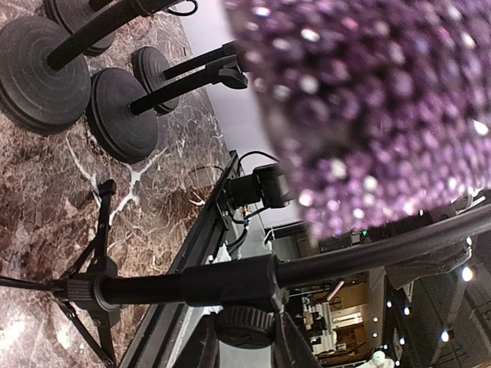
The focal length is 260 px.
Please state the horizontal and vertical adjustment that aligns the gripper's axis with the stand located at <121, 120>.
left 12.4 cm / up 4.7 cm
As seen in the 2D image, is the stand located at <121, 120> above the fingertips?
yes
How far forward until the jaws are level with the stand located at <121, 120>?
18.9 cm
